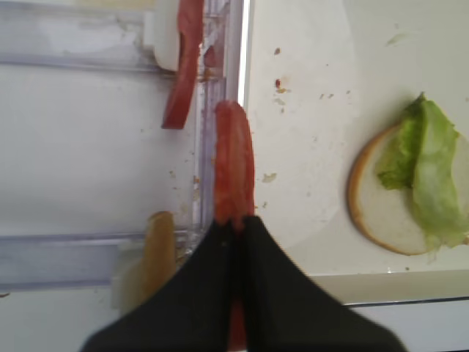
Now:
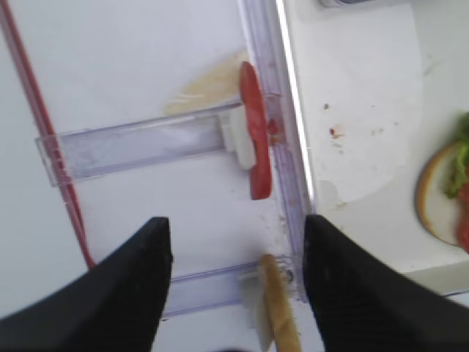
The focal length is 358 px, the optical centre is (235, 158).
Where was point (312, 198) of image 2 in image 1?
hidden
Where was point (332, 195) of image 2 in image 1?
[262, 161]
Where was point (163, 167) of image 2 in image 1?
[54, 76]
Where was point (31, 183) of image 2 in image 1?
out of view
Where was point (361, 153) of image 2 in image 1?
[303, 117]
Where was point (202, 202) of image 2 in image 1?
[98, 136]
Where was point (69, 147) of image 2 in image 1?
out of view
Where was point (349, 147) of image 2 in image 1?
[291, 107]
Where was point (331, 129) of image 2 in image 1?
[277, 80]
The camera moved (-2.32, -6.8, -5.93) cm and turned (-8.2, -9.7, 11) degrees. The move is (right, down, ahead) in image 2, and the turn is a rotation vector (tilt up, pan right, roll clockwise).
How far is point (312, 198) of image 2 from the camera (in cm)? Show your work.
In image 1: hidden, so can't triangulate
Estimated depth ≈ 28.9 cm
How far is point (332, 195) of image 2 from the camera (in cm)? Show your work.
In image 1: (262, 161)
Lens distortion: small
Without the rotation = (262, 161) rotated by (8.2, 9.7, -11) degrees = (320, 98)
Parallax in y = 98 - 195 = -97 px
Pixels from centre = 98 - 158 = -60 px
Depth = (focal length × move down - pixels from centre × move ahead) / parallax = (358 × (-6.8) - (-60) × (-5.93)) / (-97) = (-2434.4 - 355.8) / (-97) = -2790.2 / (-97) = 28.8 cm
